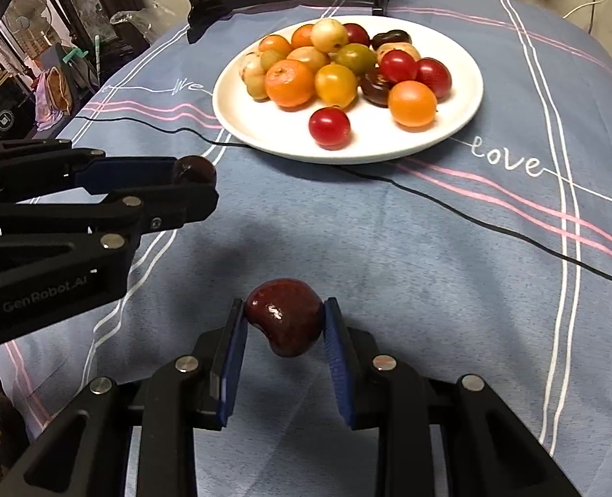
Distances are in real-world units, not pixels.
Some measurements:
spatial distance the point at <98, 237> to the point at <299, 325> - 7.5 cm
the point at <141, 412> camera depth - 6.3 cm
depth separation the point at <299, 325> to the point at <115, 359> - 7.1 cm
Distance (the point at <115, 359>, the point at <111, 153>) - 25.1 cm
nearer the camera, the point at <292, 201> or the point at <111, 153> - the point at <292, 201>
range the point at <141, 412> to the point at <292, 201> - 17.6 cm
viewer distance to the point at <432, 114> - 19.6 cm
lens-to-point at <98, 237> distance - 6.9 cm
